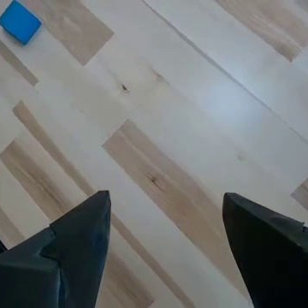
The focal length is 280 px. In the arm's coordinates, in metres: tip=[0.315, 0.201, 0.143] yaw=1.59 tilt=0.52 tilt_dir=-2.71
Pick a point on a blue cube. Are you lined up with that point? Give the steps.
Blue cube: at (19, 20)
Going straight down, the gripper lands at: (190, 194)
Error right in the picture: about -0.171 m
Error up in the picture: about 0.176 m
Picture right, in the arm's axes = (cos(yaw), sin(yaw)) = (cos(1.59), sin(1.59)) = (-0.019, 1.000)
Picture up, in the arm's axes = (-sin(yaw), cos(yaw)) = (-1.000, -0.019)
Move = error right * picture right + error up * picture up = -0.171 * (-0.019, 1.000) + 0.176 * (-1.000, -0.019) = (-0.173, -0.174) m
New position = tip + move = (0.315, 0.201) + (-0.173, -0.174) = (0.142, 0.027) m
Length of the move = sqrt((-0.173)^2 + (-0.174)^2) = 0.245 m
Lined up (within 0.02 m)? 0.245 >= 0.02, so no
